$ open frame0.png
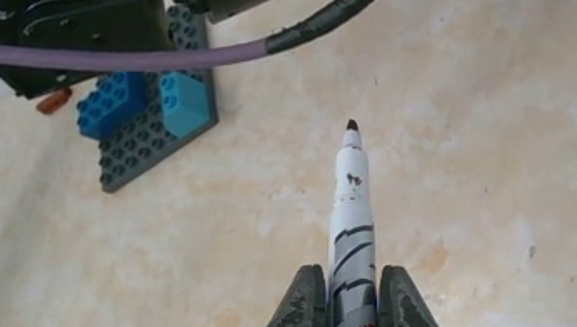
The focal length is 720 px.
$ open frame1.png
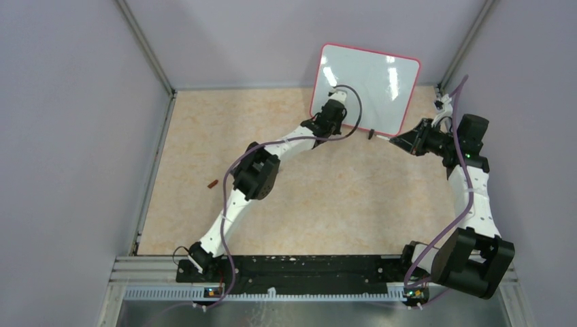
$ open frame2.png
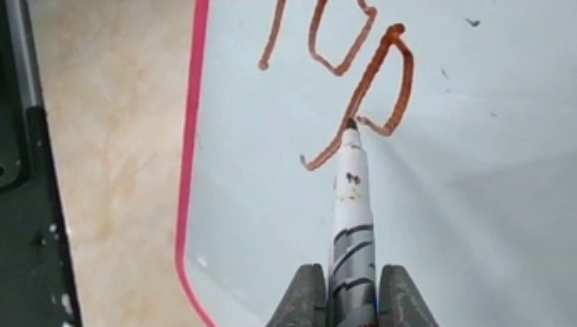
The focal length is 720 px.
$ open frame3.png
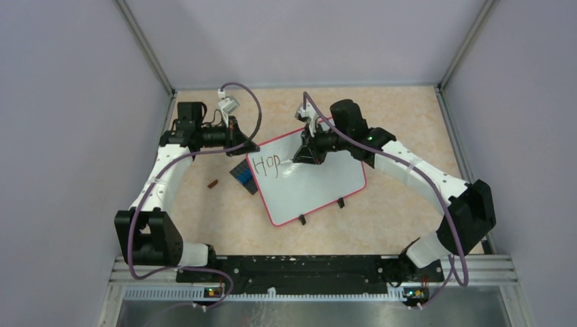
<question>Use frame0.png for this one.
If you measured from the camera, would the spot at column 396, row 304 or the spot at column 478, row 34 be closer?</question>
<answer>The nearer one is the spot at column 396, row 304.</answer>
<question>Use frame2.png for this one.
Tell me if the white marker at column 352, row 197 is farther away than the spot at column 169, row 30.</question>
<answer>no</answer>
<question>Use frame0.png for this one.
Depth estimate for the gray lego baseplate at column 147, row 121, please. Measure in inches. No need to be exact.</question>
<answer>23 inches or so.</answer>
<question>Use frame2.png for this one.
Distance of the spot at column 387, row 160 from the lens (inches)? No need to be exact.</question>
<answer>I'd estimate 8 inches.</answer>
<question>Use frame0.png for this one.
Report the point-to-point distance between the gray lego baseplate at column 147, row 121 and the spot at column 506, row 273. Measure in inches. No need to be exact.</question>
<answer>Around 13 inches.</answer>
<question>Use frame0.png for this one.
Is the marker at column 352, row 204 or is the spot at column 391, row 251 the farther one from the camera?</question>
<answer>The spot at column 391, row 251 is the farther one.</answer>
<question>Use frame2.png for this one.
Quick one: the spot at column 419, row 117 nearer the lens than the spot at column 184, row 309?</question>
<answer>yes</answer>
